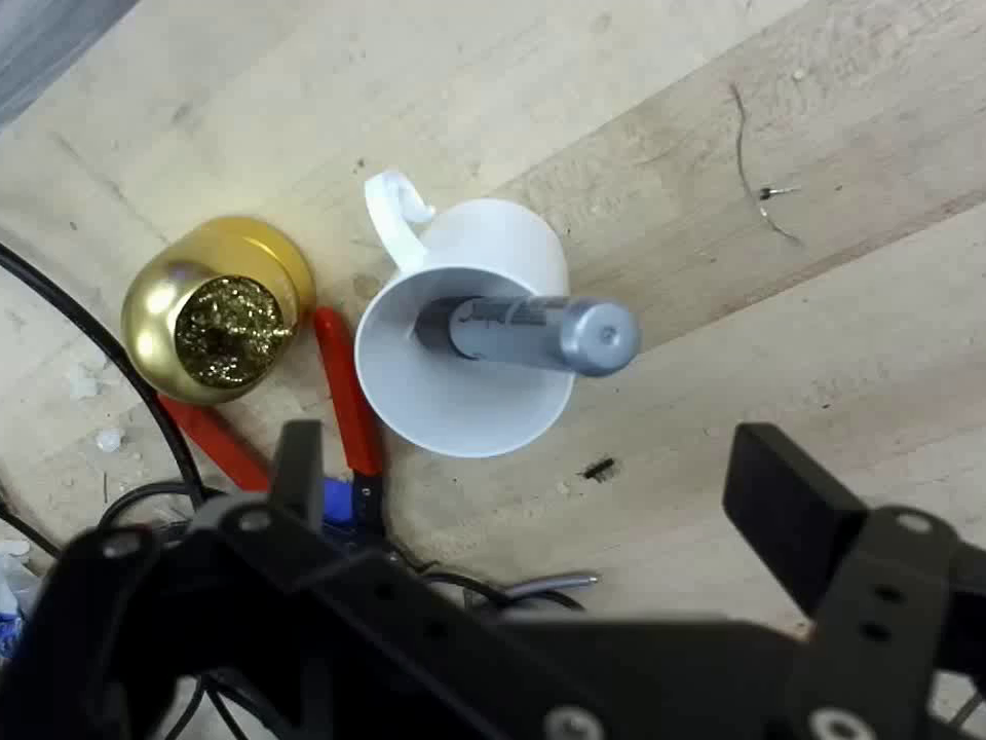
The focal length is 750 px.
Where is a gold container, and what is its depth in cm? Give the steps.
Pixel: (220, 294)
Edges: (154, 387), (274, 229)
Size in the image = √((274 − 154)² + (387 − 229)²) = 198 px
Real size ≈ 8.3 cm
Distance from the camera = focal length × real size ÷ size in the image = 750 × 8.3 ÷ 198 = 31.4 cm
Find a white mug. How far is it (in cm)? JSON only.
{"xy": [470, 409], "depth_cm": 26.3}
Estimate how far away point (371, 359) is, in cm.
25.5
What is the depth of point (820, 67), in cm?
26.0
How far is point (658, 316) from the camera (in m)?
0.32
